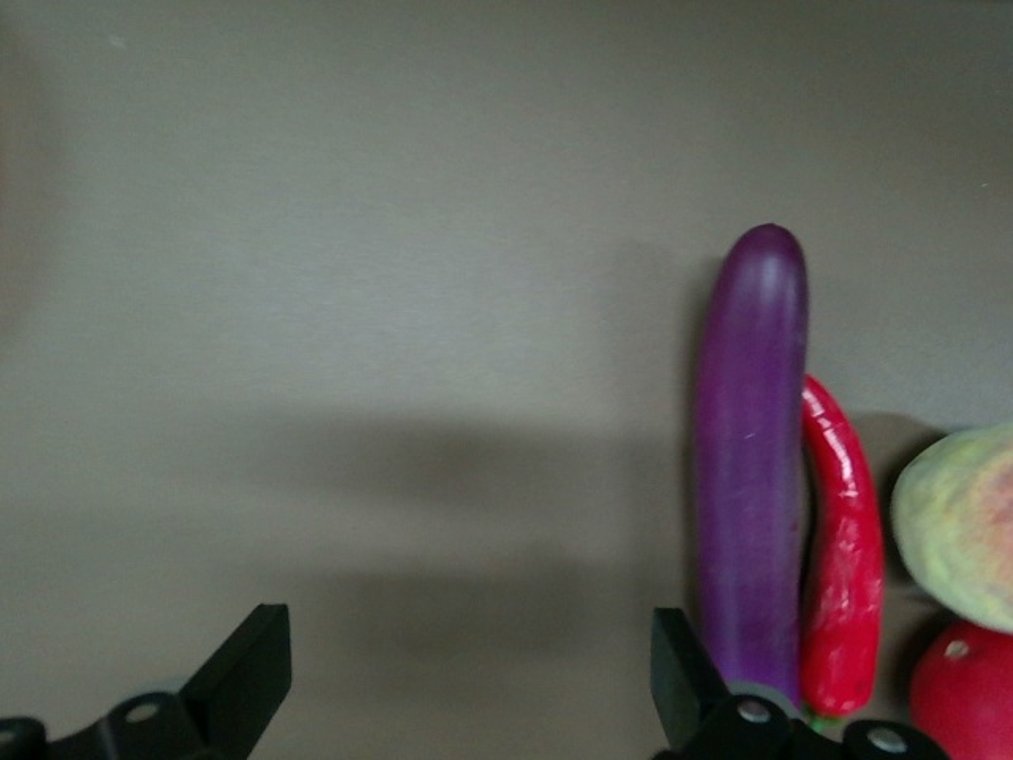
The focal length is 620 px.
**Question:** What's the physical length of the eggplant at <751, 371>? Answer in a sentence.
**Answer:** Tip to tip, the eggplant at <751, 371> measures about 17.3 centimeters.

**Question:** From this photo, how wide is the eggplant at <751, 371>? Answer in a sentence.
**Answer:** In reality, the eggplant at <751, 371> is 4.0 centimeters wide.

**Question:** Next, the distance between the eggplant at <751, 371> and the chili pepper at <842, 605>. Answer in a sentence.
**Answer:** The real-world distance between the eggplant at <751, 371> and the chili pepper at <842, 605> is approximately 10.9 centimeters.

